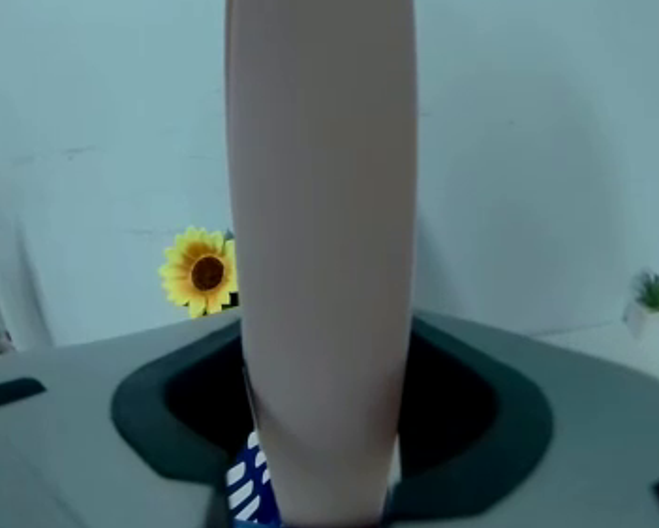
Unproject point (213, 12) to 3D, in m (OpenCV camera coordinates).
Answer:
(-0.165, -0.330, 0.267)

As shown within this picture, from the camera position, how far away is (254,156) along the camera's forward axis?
0.231ft

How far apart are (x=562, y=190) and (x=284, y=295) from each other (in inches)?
13.87

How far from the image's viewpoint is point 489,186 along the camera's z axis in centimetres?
28.9

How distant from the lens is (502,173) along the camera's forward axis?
0.280 meters

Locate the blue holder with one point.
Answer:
(269,513)

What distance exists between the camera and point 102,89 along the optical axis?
34.9 cm

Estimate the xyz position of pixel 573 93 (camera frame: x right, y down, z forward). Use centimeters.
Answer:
(28.6, -17.2, 22.3)

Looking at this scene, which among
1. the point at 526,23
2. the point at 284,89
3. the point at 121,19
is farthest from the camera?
the point at 121,19

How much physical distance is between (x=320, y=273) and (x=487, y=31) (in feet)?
1.111

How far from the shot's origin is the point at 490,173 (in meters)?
0.283

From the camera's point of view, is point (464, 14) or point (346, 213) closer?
point (346, 213)

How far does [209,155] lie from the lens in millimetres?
347

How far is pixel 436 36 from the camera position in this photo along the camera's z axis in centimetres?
23.3

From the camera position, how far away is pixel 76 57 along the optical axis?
0.337 m

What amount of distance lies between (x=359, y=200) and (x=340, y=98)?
2.8cm

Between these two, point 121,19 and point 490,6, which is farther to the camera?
point 121,19

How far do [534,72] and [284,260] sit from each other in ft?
1.142
